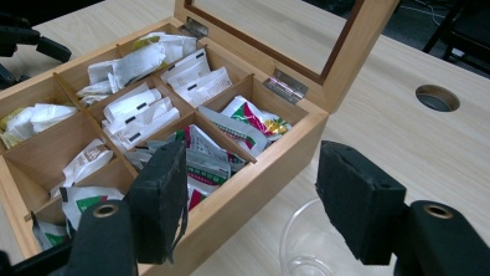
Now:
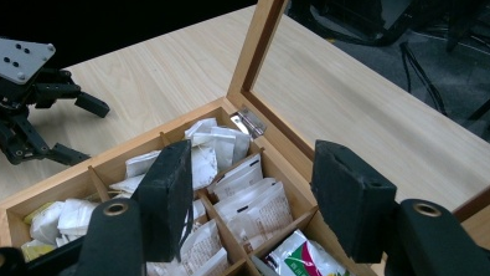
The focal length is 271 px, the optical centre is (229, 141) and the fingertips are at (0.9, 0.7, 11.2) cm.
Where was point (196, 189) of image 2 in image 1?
[149, 72]
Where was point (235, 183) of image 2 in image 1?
[185, 74]
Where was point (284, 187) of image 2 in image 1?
[227, 70]
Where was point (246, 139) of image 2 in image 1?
[193, 43]
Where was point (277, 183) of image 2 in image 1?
[220, 68]
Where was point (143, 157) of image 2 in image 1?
[103, 63]
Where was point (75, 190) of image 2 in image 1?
[43, 97]
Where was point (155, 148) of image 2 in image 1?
[114, 57]
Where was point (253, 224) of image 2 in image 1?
[202, 99]
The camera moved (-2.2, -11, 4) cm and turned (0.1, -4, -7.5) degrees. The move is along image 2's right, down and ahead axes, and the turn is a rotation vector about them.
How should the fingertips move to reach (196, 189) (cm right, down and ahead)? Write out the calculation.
Match in image 1: (149, 72)
Lens distortion: small
With the camera's turn undone = (149, 72) rotated by (-0.1, 4, 7.5) degrees = (179, 65)
Parallax in y = 65 - 189 = -124 px
Pixels from centre = 65 - 141 = -76 px
Depth = (focal length * move down - pixels from centre * move ahead) / parallax = (271 * (-11) - (-76) * 4) / (-124) = (-2981 - (-304)) / (-124) = -2677 / (-124) = 21.6 cm
Right of the camera = (x - centre x) * depth / focal length = (196 - 229) * 21.6 / 271 = -2.6 cm
Down from the camera = (y - centre y) * depth / focal length = (189 - 141) * 21.6 / 271 = 3.8 cm
Offset = (right, down, depth) - fingertips = (-2.6, 3.8, 21.6) - (0.9, 0.7, 11.2) = (-3.5, 3.1, 10.4) cm
Would closing now pinch that exact spot? no
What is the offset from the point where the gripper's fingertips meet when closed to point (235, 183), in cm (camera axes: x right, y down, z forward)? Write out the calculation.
Match in image 1: (185, 74)
Lens distortion: small
With the camera's turn undone = (185, 74) rotated by (-0.1, 4, 7.5) degrees = (213, 71)
Parallax in y = 71 - 183 = -112 px
Pixels from centre = 71 - 141 = -70 px
Depth = (focal length * move down - pixels from centre * move ahead) / parallax = (271 * (-11) - (-70) * 4) / (-112) = (-2981 - (-280)) / (-112) = -2701 / (-112) = 24.1 cm
Right of the camera = (x - centre x) * depth / focal length = (235 - 229) * 24.1 / 271 = 0.5 cm
Down from the camera = (y - centre y) * depth / focal length = (183 - 141) * 24.1 / 271 = 3.7 cm
Offset = (right, down, depth) - fingertips = (0.5, 3.7, 24.1) - (0.9, 0.7, 11.2) = (-0.4, 3.0, 12.9) cm
Would closing now pinch that exact spot? no
